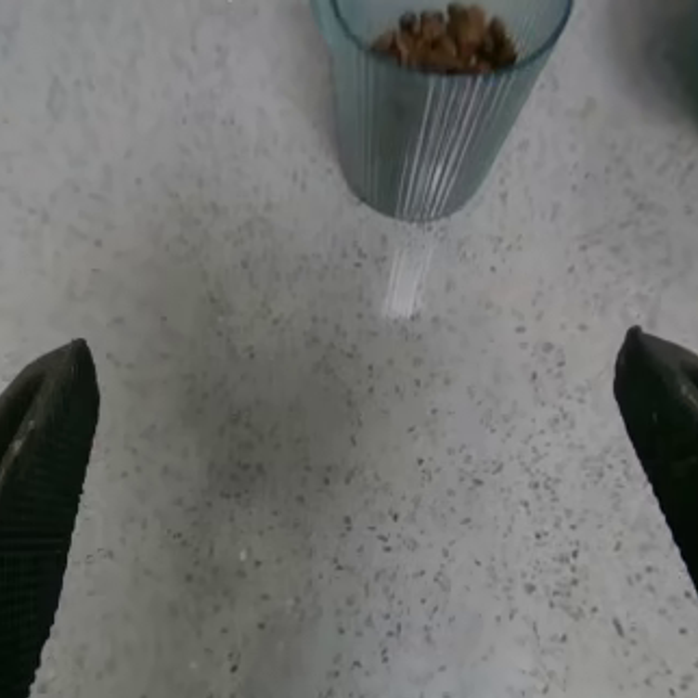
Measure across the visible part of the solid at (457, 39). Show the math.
True size ≈ 5.9 cm
Endpoints: (378, 39), (510, 39)
Apparent size = 510 − 378 = 132 px
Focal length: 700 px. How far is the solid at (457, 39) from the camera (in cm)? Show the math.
Depth = focal length × true size ÷ apparent size = 700 × 5.9 ÷ 132 = 31.3 cm
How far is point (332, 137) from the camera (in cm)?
35.3
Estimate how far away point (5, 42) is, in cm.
37.8
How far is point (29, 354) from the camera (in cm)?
32.3
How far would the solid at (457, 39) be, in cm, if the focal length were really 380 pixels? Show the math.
Depth = focal length × true size ÷ apparent size = 380 × 5.9 ÷ 132 = 17.0 cm
